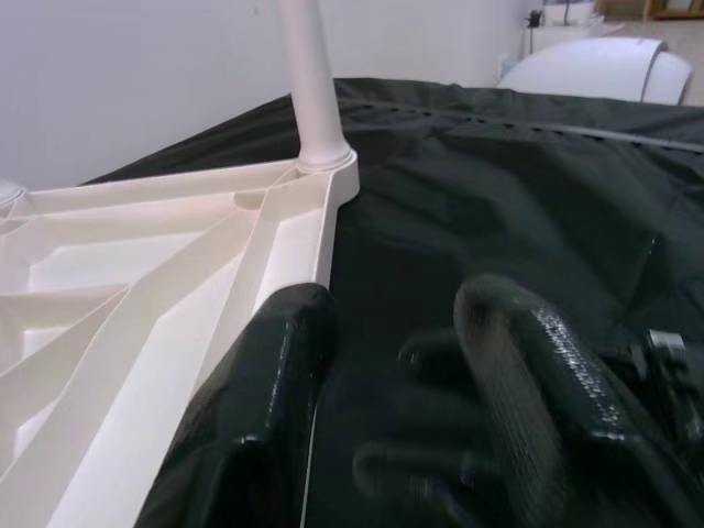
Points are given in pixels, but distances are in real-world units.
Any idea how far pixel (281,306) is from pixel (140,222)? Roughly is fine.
Looks like 34 cm.
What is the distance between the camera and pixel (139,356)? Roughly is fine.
Roughly 27 cm.
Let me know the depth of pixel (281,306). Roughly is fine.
8 cm or so.
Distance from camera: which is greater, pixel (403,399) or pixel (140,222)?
Pixel (140,222).
